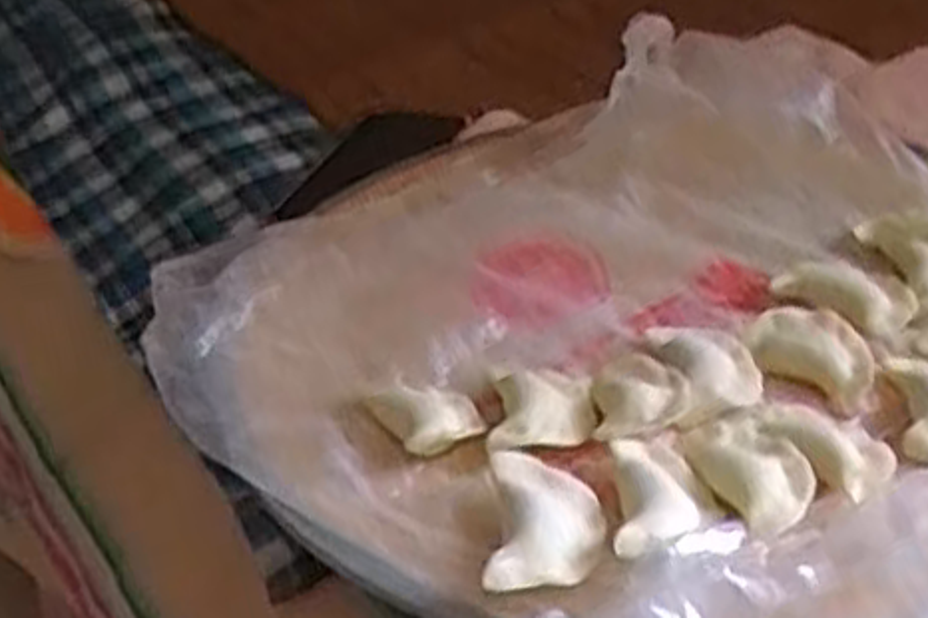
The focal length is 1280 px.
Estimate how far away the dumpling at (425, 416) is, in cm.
44.3
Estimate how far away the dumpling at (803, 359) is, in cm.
46.8
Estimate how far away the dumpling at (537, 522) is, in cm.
39.7
